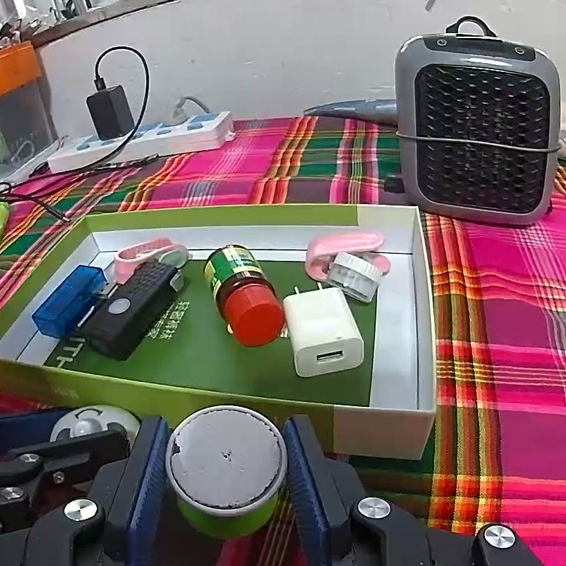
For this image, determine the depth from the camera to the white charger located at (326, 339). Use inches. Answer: 7.3
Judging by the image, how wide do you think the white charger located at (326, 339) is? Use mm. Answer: 32
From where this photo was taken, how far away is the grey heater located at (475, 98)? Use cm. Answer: 20.3
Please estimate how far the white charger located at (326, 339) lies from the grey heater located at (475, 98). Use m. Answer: 0.184
